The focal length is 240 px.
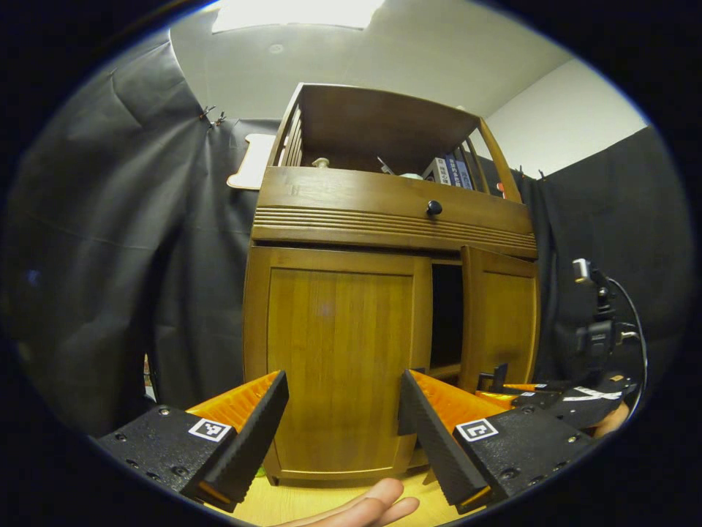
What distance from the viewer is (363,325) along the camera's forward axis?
301mm

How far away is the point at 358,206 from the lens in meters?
0.331

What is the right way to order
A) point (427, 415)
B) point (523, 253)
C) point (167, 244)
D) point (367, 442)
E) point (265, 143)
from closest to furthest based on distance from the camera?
point (427, 415) → point (367, 442) → point (523, 253) → point (167, 244) → point (265, 143)

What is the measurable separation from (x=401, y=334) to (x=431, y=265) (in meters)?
0.122

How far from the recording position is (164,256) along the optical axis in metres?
0.484

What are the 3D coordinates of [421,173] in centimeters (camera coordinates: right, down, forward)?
(24.8, -35.7, 74.0)

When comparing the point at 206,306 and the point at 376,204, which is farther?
the point at 206,306

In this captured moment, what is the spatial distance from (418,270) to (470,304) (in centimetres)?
9.3

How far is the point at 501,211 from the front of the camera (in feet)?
1.248

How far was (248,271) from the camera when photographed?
28.4cm

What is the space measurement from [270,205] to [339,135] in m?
0.498

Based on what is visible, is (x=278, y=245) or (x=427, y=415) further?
(x=278, y=245)

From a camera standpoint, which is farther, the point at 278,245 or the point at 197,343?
the point at 197,343

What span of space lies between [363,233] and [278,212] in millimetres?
125

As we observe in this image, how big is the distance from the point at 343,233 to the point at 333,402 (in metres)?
0.269

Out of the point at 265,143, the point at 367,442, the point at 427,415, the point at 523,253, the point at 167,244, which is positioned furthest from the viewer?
the point at 265,143

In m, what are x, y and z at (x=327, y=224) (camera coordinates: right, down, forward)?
(-0.032, -0.061, 0.316)

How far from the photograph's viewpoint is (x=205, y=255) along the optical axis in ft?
2.017

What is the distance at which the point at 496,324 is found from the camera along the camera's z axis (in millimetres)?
299

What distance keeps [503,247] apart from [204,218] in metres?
0.806

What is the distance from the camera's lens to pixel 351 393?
0.913 ft

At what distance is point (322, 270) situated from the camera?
0.996ft

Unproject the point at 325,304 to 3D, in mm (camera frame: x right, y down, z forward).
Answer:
(-34, 60, 297)
